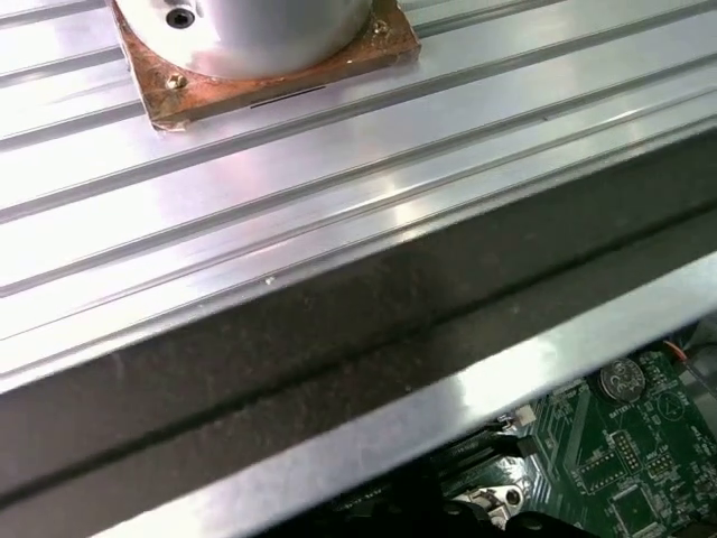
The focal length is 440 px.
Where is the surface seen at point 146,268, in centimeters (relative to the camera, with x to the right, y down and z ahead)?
(-10.4, -0.3, 21.6)

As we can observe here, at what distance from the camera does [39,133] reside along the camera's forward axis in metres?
0.231

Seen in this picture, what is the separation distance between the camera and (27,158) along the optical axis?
0.741 ft

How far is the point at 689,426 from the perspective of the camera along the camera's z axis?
19.4cm

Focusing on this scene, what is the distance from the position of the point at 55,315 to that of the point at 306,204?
13.1 cm

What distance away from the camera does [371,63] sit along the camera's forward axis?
255 millimetres

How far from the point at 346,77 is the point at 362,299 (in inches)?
9.68

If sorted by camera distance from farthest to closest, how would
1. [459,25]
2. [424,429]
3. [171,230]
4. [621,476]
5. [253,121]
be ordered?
1. [459,25]
2. [253,121]
3. [171,230]
4. [621,476]
5. [424,429]

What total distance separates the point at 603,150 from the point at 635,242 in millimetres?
253

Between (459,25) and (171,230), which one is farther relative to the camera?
(459,25)

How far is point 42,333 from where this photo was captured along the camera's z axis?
0.202 metres

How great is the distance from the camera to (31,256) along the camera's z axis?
8.32 inches

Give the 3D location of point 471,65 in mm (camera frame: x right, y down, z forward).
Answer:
(68, -128, 269)

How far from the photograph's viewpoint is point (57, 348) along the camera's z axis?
0.201m

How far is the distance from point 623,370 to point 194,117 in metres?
0.245

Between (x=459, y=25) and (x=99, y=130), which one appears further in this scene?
(x=459, y=25)

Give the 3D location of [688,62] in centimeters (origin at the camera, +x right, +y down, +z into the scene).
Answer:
(21.5, -13.9, 28.6)

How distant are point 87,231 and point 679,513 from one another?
0.296m

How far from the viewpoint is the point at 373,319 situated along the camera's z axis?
4.1cm

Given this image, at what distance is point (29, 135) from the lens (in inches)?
9.06

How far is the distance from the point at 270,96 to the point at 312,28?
42mm

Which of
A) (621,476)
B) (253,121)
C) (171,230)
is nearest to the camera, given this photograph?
(621,476)

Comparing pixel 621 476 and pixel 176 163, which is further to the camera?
pixel 176 163
